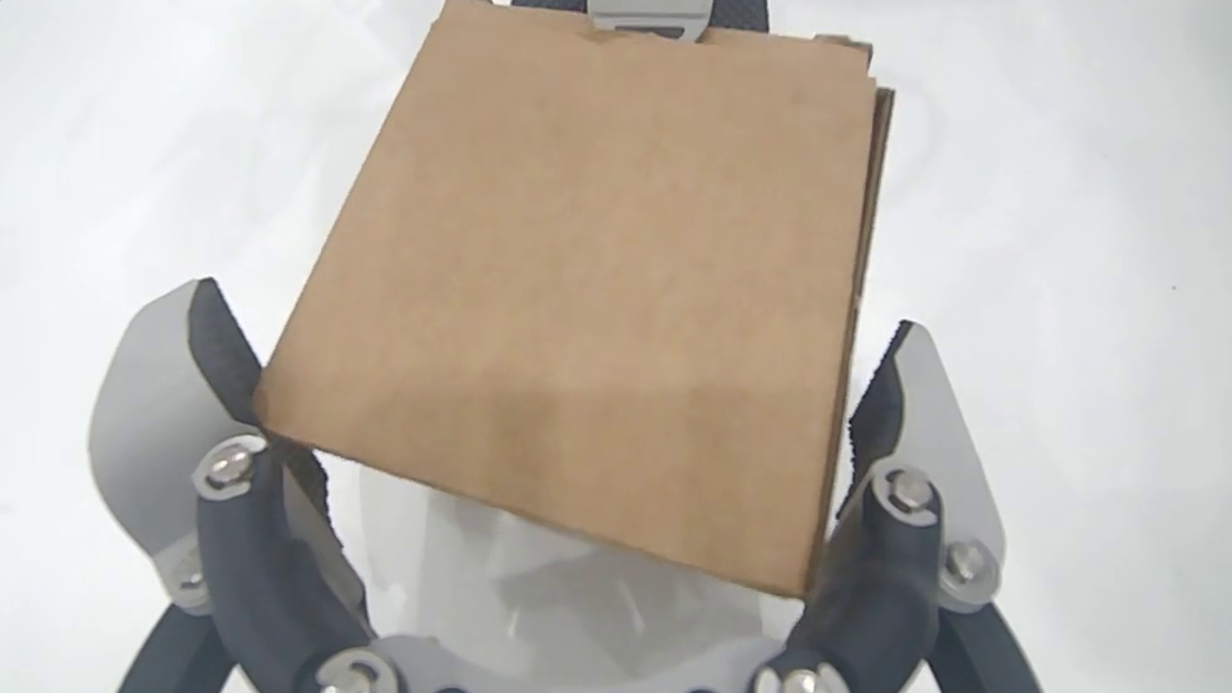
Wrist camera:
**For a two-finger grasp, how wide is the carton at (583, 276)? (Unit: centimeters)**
8.6 cm

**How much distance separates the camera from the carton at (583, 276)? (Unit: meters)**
0.098 m

